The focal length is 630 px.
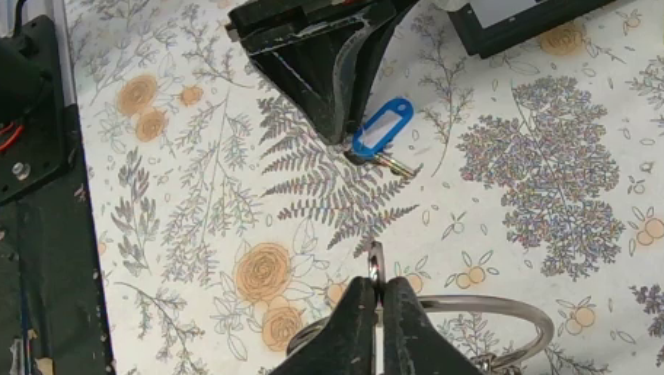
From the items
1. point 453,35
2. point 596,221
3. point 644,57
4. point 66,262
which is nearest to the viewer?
point 596,221

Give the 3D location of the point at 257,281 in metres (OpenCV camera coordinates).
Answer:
(-0.046, 0.059, 0.395)

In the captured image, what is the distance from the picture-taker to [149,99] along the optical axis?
0.517 metres

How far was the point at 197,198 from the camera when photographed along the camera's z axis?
447 millimetres

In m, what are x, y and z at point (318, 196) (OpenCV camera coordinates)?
(-0.008, 0.006, 0.407)

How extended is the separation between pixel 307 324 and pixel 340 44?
16.0cm

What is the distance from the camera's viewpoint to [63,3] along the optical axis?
2.091 feet

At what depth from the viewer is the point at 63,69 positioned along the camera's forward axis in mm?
579

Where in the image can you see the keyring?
(519, 320)

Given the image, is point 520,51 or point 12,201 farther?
point 12,201

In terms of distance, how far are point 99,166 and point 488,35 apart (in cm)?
30.9

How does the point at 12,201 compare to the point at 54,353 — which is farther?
the point at 12,201

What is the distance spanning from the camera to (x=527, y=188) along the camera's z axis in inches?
13.86

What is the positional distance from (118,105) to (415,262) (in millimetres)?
300

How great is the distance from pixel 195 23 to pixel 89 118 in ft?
0.384

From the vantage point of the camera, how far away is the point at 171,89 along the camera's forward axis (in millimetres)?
513

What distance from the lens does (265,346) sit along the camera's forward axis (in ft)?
1.218

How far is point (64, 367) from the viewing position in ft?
1.387
